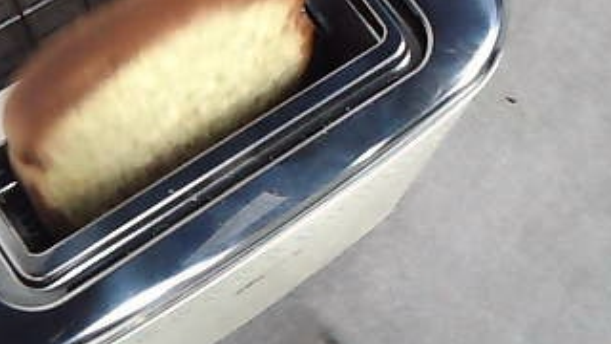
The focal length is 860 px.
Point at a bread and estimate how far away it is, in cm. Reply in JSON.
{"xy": [184, 58], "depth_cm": 26.3}
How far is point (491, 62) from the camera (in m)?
0.303
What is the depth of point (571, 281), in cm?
47.2
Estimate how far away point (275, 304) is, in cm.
45.4
